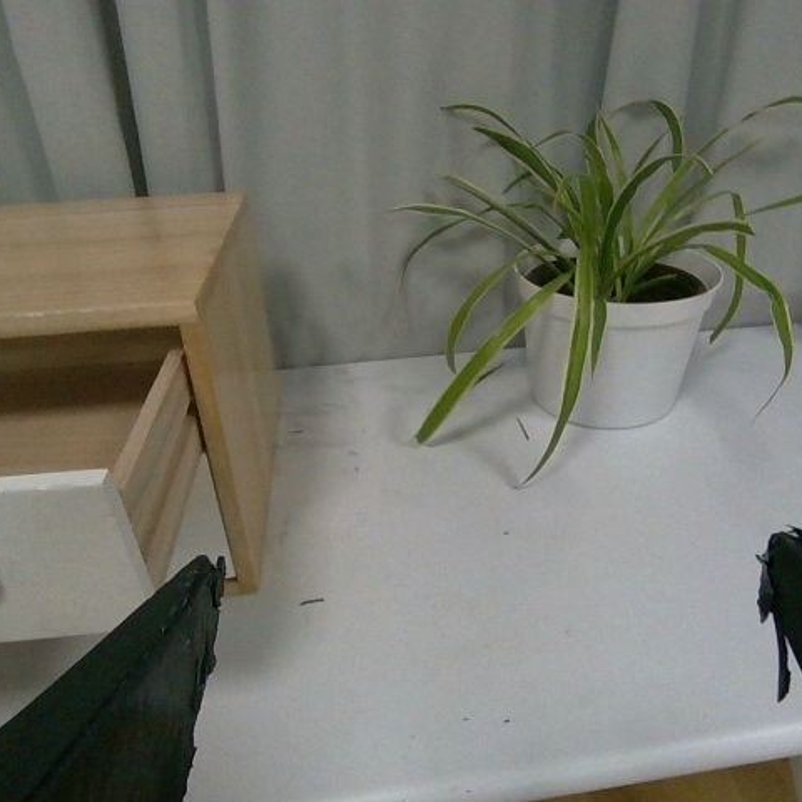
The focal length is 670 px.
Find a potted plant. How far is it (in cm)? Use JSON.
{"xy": [598, 229], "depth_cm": 56.2}
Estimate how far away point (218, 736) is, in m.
0.36
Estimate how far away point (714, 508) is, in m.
0.52
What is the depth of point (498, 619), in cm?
42.9
